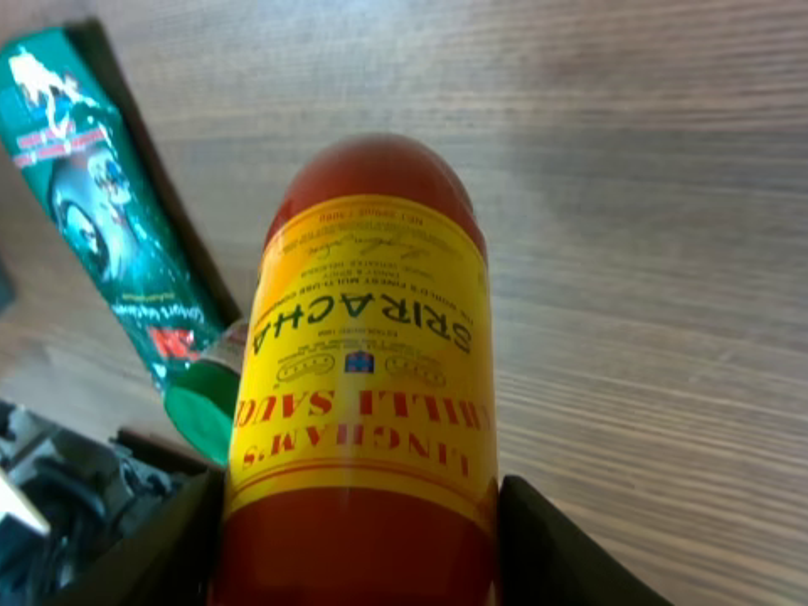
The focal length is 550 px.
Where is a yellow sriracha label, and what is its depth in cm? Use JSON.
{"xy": [362, 414], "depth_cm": 8.3}
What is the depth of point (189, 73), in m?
0.277
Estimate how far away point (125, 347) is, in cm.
50.6
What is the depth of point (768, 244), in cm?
18.9
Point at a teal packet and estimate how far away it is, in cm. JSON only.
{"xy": [56, 118], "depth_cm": 31.9}
